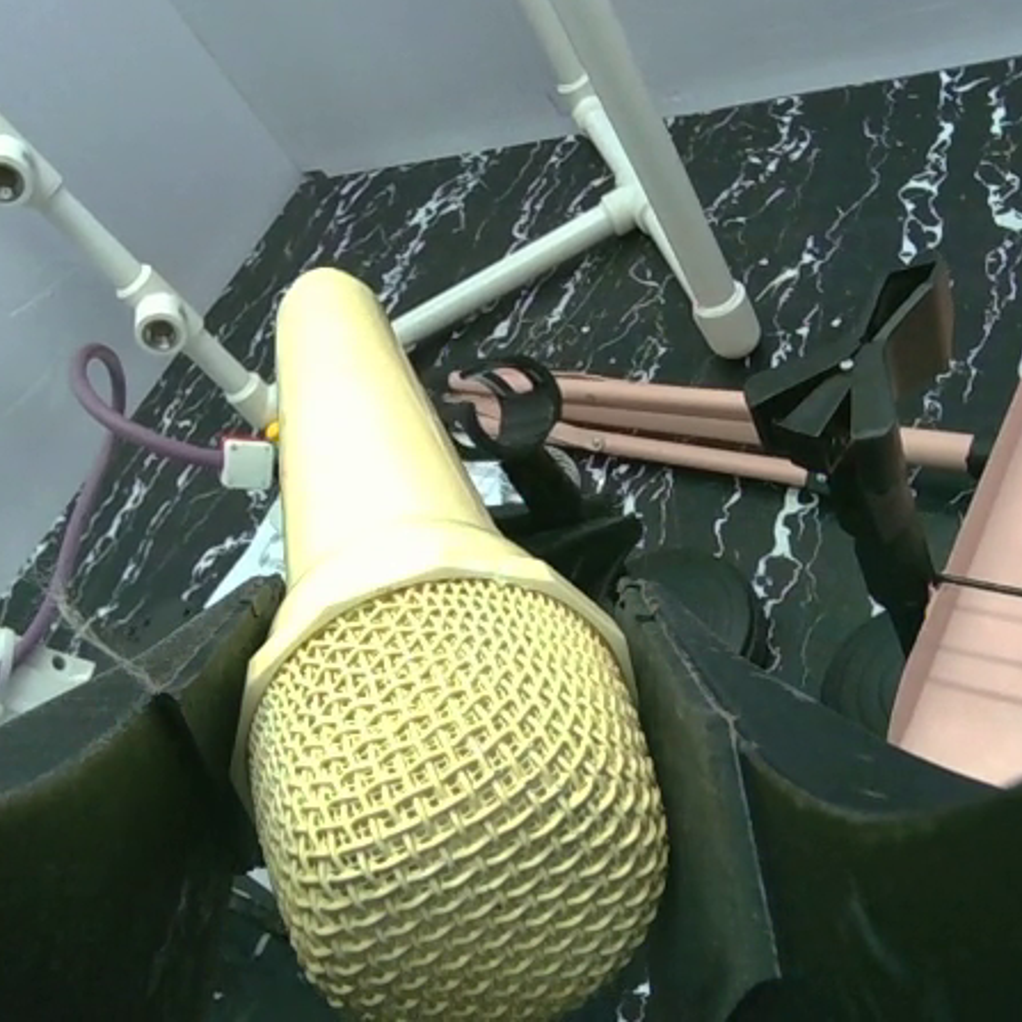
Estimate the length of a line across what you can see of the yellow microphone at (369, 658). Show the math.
True span ≈ 4.2 cm
Edge pixels: (246, 686), (596, 607)
Span in the image = √((596 - 246)² + (686 - 607)²) = 359 px
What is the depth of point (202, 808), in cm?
10.9
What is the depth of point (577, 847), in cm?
9.7
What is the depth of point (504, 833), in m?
0.09
